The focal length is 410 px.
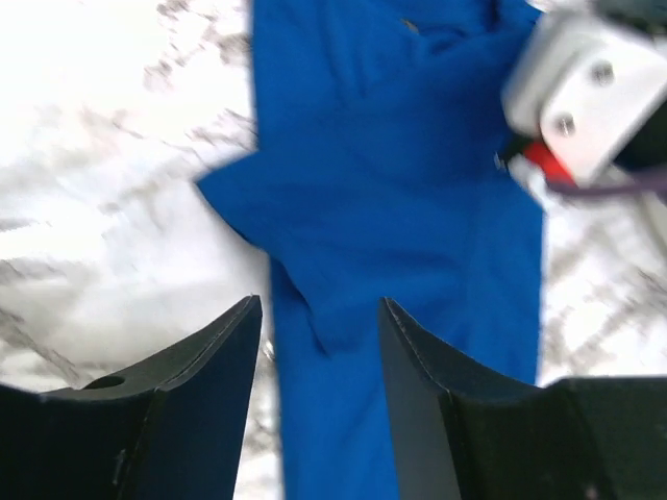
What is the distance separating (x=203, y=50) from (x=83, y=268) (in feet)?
0.419

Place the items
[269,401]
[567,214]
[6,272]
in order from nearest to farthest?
1. [6,272]
2. [269,401]
3. [567,214]

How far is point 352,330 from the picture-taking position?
26.2 centimetres

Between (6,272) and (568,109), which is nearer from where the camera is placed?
(568,109)

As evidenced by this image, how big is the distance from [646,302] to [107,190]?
49.5cm

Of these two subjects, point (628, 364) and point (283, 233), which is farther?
point (628, 364)

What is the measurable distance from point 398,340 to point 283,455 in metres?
0.194

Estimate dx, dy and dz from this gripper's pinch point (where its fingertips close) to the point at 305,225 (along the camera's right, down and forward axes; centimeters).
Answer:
(-1.1, -3.6, 8.9)

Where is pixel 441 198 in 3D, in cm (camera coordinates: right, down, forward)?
(7.1, -3.8, 27.7)

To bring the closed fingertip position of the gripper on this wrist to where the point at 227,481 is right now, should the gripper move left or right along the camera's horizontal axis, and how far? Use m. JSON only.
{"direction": "left", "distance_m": 0.021}

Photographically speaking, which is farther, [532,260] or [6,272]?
[532,260]

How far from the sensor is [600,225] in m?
0.374

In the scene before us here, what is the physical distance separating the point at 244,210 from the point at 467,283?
0.171m

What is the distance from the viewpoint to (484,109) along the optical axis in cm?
27.7

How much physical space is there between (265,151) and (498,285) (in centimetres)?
20.3

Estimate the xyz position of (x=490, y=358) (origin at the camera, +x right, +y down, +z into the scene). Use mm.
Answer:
(120, 81, 317)

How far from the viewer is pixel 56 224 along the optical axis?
0.636 ft

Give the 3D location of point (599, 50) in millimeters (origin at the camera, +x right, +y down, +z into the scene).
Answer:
(89, -69, 136)

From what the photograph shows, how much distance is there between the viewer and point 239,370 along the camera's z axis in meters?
0.111

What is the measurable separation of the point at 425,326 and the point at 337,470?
0.372ft

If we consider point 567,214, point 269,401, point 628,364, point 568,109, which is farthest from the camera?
point 628,364

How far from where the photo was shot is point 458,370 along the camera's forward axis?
3.22 inches

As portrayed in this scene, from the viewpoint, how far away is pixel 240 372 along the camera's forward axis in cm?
11.2

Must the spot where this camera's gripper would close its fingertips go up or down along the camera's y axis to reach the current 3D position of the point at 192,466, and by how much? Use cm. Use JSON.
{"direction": "down", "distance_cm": 2.2}

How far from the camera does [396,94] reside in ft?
0.836

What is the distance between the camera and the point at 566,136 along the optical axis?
0.155m

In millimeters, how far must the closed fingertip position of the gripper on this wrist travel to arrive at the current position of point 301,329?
104
